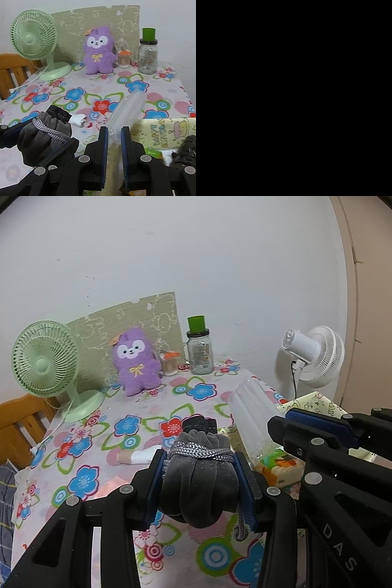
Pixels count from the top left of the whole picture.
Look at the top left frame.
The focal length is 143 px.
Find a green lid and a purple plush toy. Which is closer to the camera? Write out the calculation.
Green lid: at (148, 34), depth ≈ 49.9 cm
Purple plush toy: at (99, 54), depth ≈ 57.6 cm
Comparison: 49.9 < 57.6
Answer: green lid
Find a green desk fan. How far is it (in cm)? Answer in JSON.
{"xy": [34, 40], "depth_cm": 45.4}
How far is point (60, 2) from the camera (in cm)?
55.8
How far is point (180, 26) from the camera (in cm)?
57.4
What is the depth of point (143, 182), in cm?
6.5
